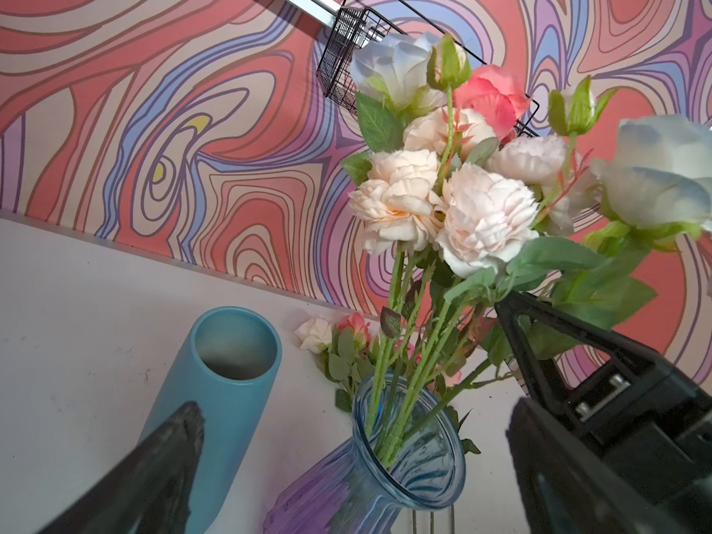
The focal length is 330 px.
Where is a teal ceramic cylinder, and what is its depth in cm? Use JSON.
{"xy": [237, 348], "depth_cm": 28.9}
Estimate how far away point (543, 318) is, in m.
0.191
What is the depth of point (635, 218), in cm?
19.2
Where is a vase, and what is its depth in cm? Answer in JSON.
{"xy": [348, 495], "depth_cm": 26.6}
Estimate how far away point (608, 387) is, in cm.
16.3
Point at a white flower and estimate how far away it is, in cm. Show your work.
Location: (486, 231)
Endpoints: (446, 217), (530, 228)
Apparent size = √((530 − 446)² + (228 − 217)²) = 85 px
Physical size ≈ 4.8 cm
Depth = focal length × physical size / apparent size = 330 × 4.8 / 85 = 18.6 cm
